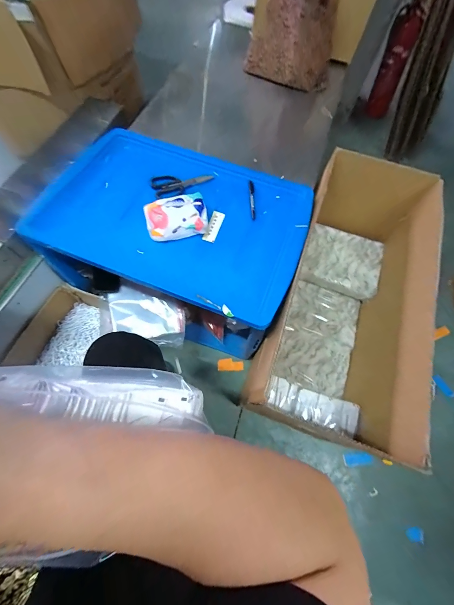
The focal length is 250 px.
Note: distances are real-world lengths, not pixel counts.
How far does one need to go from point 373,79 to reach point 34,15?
68.90 inches

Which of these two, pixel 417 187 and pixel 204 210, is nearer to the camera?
pixel 204 210

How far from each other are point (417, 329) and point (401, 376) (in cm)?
11.3

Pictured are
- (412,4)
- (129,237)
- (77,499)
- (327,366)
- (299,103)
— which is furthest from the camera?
(412,4)

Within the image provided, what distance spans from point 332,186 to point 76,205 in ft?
2.550

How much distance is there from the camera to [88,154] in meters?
0.692

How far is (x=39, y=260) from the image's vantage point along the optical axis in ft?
2.320

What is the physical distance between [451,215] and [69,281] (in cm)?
194.6

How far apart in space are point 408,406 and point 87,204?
877mm

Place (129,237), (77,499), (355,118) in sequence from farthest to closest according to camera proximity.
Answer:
1. (355,118)
2. (129,237)
3. (77,499)

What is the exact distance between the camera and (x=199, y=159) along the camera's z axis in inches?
29.05

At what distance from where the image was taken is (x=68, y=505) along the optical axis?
0.128 m

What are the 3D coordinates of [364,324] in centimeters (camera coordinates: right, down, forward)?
(49.1, 7.7, 90.4)

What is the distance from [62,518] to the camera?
0.417 ft

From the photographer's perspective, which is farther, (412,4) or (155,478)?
(412,4)

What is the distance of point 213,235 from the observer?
0.633m

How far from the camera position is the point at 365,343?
87.1 centimetres

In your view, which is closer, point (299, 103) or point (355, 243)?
point (355, 243)

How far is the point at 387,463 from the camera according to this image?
80.7 centimetres

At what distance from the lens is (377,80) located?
5.148ft

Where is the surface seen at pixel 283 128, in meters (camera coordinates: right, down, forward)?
(0.255, -0.791, 1.157)

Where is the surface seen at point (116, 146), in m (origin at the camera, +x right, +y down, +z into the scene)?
(-0.310, -0.436, 0.711)

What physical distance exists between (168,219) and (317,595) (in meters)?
0.577
